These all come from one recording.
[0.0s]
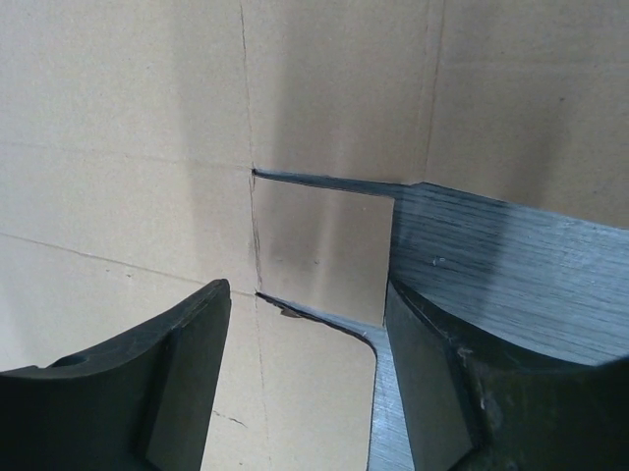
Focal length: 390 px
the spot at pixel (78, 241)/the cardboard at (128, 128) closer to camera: The cardboard at (128, 128).
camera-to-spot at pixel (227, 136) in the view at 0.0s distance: 15 centimeters.
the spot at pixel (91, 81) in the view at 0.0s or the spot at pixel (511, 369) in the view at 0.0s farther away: The spot at pixel (91, 81) in the view at 0.0s.
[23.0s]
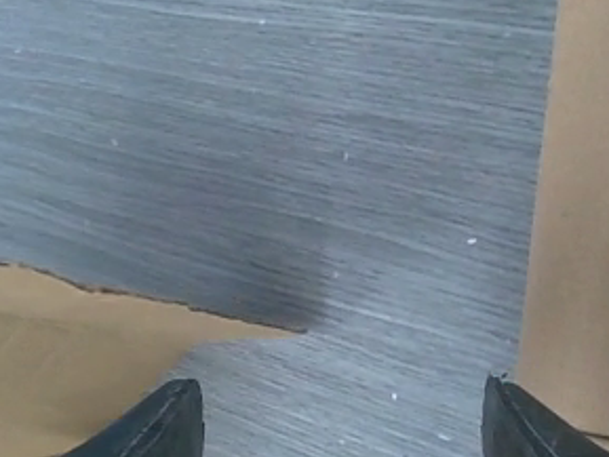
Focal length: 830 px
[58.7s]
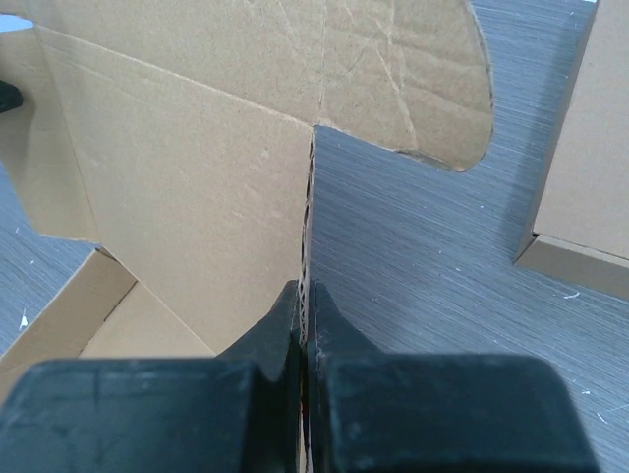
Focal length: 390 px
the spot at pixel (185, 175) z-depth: 20 centimeters.
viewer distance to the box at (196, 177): 19 centimeters.
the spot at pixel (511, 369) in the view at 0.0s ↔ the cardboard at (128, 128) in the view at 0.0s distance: 17 centimeters.
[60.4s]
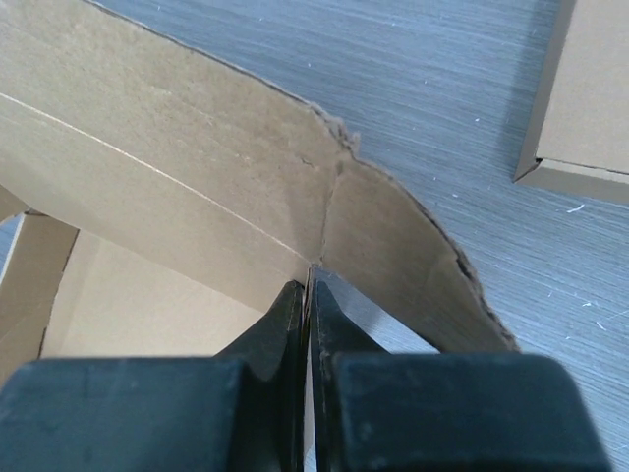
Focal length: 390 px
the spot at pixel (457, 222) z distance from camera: 31 centimeters.
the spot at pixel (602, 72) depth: 24 centimeters.
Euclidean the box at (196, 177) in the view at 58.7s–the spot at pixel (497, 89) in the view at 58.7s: 34 centimeters.
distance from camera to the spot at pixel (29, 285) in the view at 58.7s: 43 centimeters.
